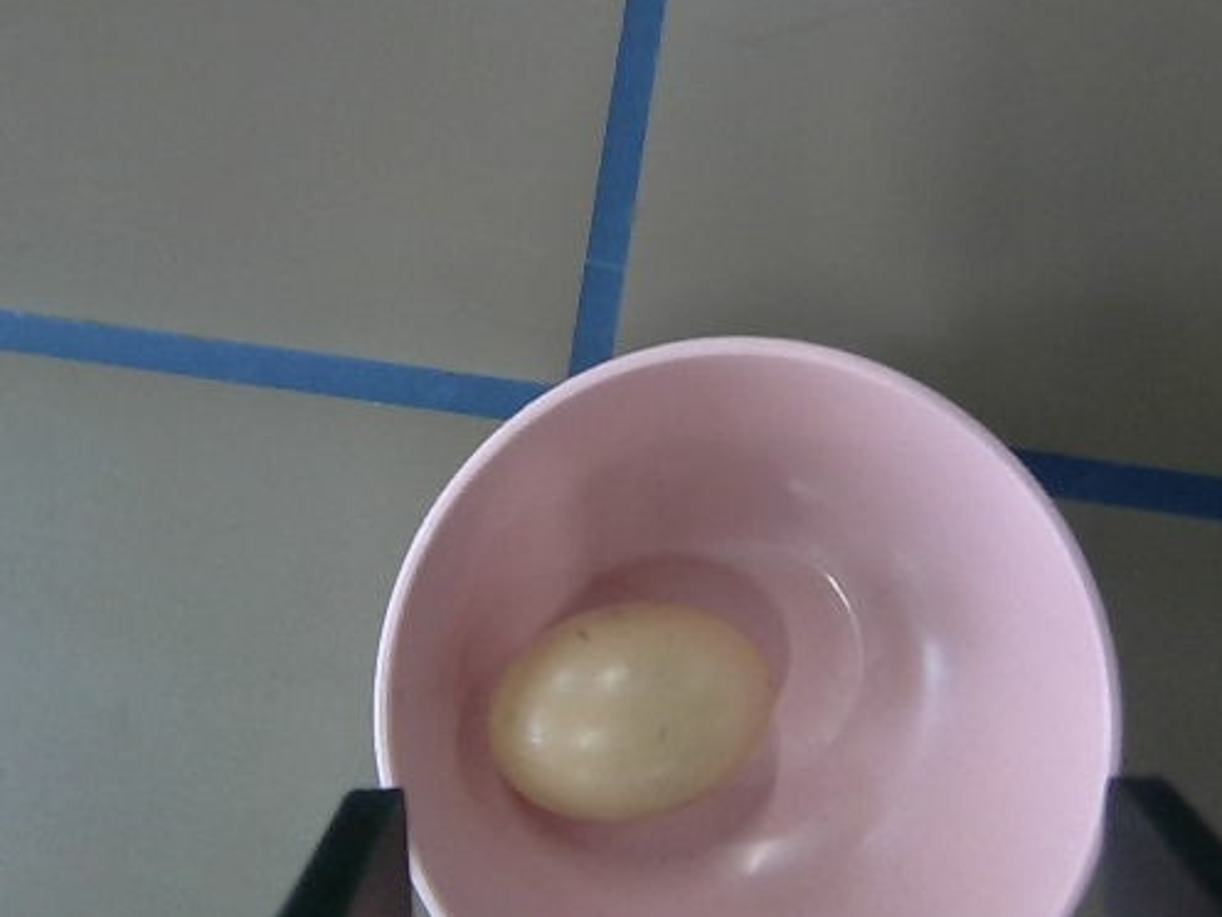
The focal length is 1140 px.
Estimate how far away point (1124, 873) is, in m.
0.139
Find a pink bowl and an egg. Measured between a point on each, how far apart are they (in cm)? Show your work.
Pink bowl: pixel (779, 484), depth ≈ 25.2 cm
Egg: pixel (631, 711), depth ≈ 23.1 cm
Difference in the image plane ≈ 5.5 cm
Depth difference = 25.2 - 23.1 = 2.1 cm
Total distance = √(difference in the image plane² + depth difference²) = √(5.5² + 2.1²) = 5.9 cm
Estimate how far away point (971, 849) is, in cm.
22.4
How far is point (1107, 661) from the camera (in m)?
0.206
